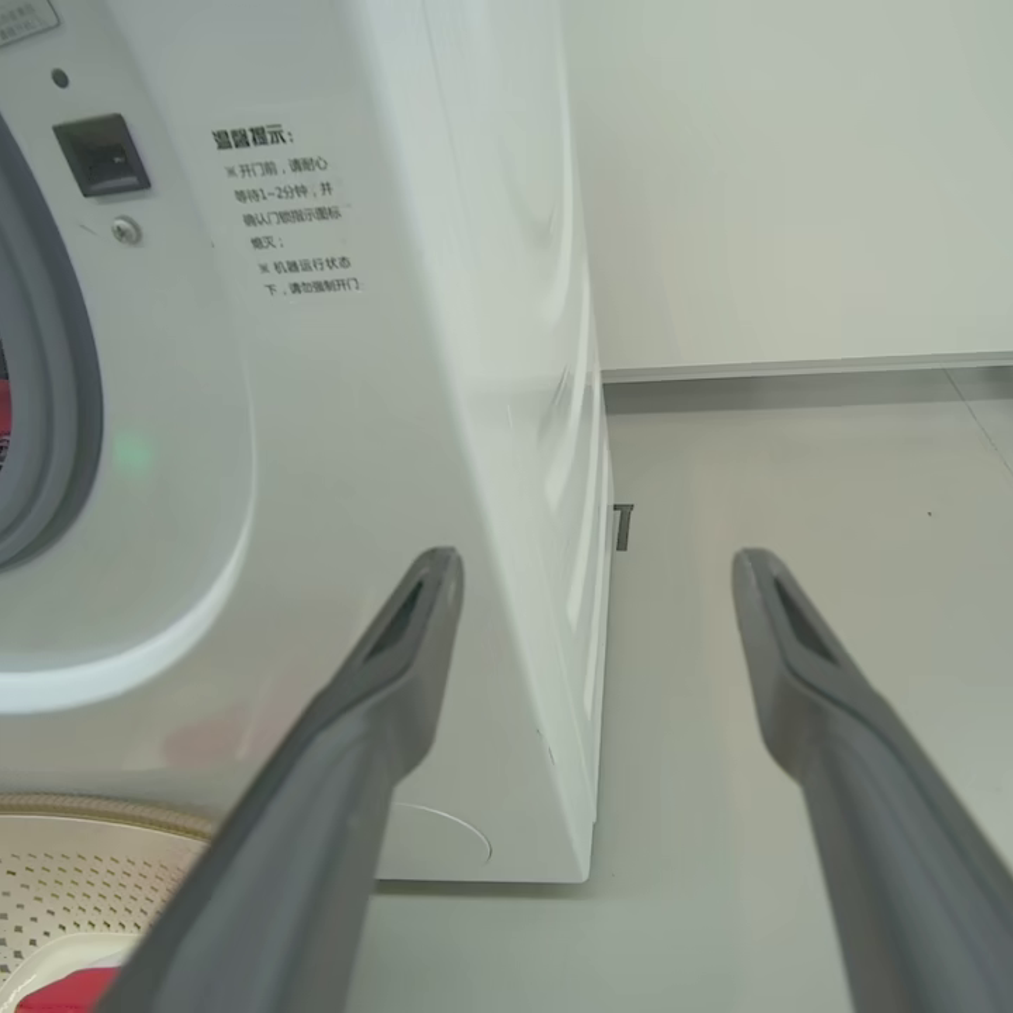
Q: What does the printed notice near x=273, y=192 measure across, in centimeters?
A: about 4 cm
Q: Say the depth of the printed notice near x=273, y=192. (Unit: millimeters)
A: about 181 mm
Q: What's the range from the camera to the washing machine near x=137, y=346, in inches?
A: about 9 in
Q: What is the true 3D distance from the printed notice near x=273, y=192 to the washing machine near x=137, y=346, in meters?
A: about 0.09 m
